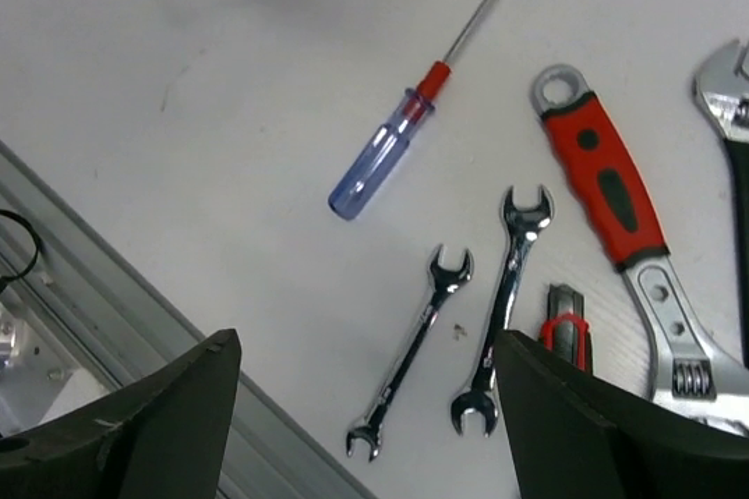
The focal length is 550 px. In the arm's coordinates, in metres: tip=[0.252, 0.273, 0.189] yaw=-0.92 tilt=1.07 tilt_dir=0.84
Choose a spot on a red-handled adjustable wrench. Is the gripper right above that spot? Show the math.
Red-handled adjustable wrench: at (698, 381)
Going straight down, the gripper lands at: (475, 353)
Gap right in the image: about 0.117 m
Gap up in the image: about -0.018 m
Image right, in the arm's axes = (cos(yaw), sin(yaw)) = (cos(-0.92), sin(-0.92)) = (0.606, -0.796)
Image up, in the arm's axes = (-sin(yaw), cos(yaw)) = (0.796, 0.606)
Move = gap right * image right + gap up * image up = 0.117 * (0.606, -0.796) + (-0.018) * (0.796, 0.606) = (0.057, -0.104) m
Target = tip + move = (0.252, 0.273) + (0.057, -0.104) = (0.309, 0.169) m
Distance to move = sqrt(0.057^2 + (-0.104)^2) = 0.119 m
Lined up (within 0.02 m)? 0.119 >= 0.02, so no
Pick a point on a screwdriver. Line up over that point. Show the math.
Screwdriver: at (385, 148)
Going straight down, the gripper lands at: (475, 353)
Gap right in the image: about -0.050 m
Gap up in the image: about 0.132 m
Image right, in the arm's axes = (cos(yaw), sin(yaw)) = (cos(-0.92), sin(-0.92)) = (0.606, -0.796)
Image up, in the arm's axes = (-sin(yaw), cos(yaw)) = (0.796, 0.606)
Move = gap right * image right + gap up * image up = -0.050 * (0.606, -0.796) + 0.132 * (0.796, 0.606) = (0.075, 0.120) m
Target = tip + move = (0.252, 0.273) + (0.075, 0.120) = (0.327, 0.393) m
Distance to move = sqrt(0.075^2 + 0.120^2) = 0.142 m
Lined up before moving (within 0.02 m)? 0.142 >= 0.02, so no
